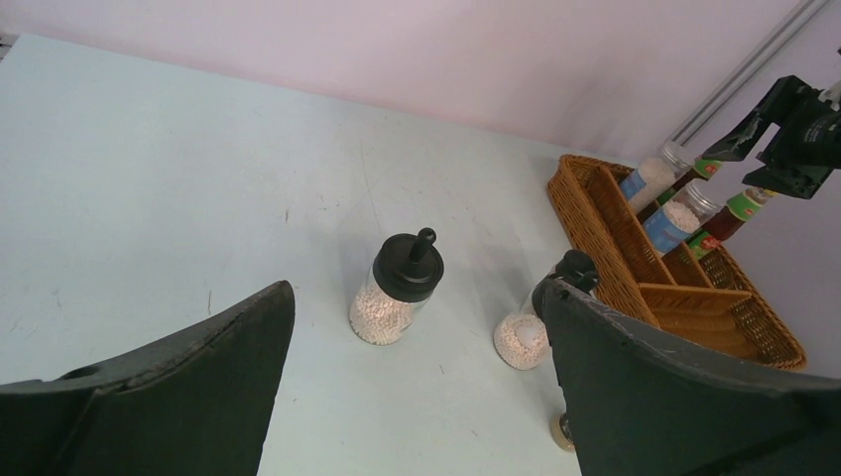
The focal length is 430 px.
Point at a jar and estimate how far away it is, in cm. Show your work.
Position in the image: (407, 268)
Endpoints: (370, 269), (426, 301)
Span in the image = √((426 - 370)² + (301 - 269)²) = 64 px
Physical span ≈ 5.8 cm
Distance from the camera = focal length · physical span / span in the image = 430 · 5.8 / 64 = 39.0 cm
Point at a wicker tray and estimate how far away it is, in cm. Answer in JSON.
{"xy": [693, 297], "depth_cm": 62.9}
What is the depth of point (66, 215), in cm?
40.4
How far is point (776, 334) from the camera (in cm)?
64.1
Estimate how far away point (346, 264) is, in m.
0.490
